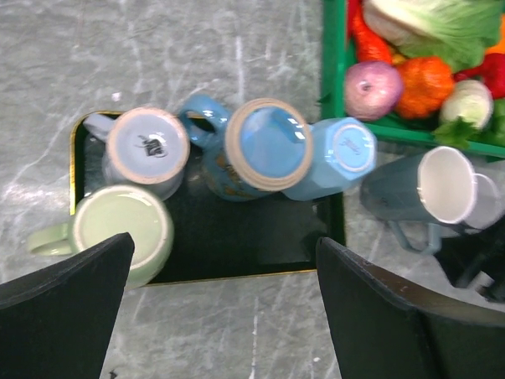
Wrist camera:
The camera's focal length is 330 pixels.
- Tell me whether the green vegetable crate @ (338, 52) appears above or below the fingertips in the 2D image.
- above
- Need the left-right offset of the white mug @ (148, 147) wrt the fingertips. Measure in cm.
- left 7.1 cm
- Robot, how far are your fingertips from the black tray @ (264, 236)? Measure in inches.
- 10.1 in
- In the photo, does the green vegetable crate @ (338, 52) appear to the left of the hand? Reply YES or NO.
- NO
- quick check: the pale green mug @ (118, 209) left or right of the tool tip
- left
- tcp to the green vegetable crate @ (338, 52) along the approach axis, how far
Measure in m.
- 0.302 m
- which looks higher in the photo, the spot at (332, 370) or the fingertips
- the fingertips
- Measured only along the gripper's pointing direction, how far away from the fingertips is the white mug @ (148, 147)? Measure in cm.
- 13.4 cm
